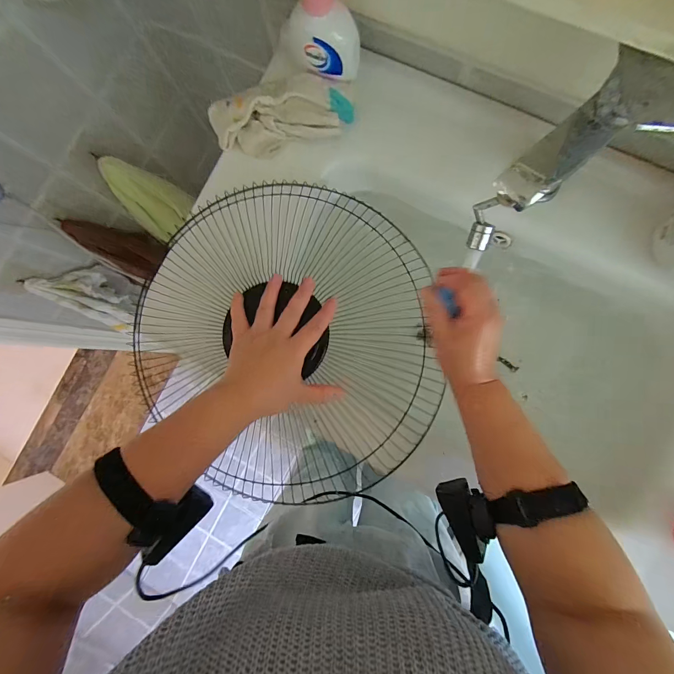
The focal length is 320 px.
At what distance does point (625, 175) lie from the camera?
38.9 centimetres

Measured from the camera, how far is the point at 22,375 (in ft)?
4.46

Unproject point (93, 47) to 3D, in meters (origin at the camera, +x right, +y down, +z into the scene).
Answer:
(-0.427, -0.508, 0.567)

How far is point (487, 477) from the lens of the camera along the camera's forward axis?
30.7 cm

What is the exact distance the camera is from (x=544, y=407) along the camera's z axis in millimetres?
456

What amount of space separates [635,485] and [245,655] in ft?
1.58

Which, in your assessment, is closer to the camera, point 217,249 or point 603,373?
point 217,249

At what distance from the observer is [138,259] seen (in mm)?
813

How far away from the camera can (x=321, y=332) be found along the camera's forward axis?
1.161 ft

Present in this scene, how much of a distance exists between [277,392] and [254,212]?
0.726ft

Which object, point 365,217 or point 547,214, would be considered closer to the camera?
point 365,217

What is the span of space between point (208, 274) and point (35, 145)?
1.576 ft

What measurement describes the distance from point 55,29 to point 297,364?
0.68 meters

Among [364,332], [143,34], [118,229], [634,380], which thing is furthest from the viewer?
[118,229]

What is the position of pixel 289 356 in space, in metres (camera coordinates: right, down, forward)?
(-0.050, 0.021, 0.341)

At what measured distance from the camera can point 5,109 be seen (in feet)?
1.67

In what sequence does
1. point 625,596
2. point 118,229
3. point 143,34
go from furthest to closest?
point 118,229 → point 143,34 → point 625,596

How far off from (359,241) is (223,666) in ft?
1.24

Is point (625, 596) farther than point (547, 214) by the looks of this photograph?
No

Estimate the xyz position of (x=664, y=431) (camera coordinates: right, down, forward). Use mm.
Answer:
(412, 120, 407)

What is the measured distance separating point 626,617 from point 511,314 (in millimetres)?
335

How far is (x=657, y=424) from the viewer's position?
1.351 ft

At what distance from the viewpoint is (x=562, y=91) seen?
366mm
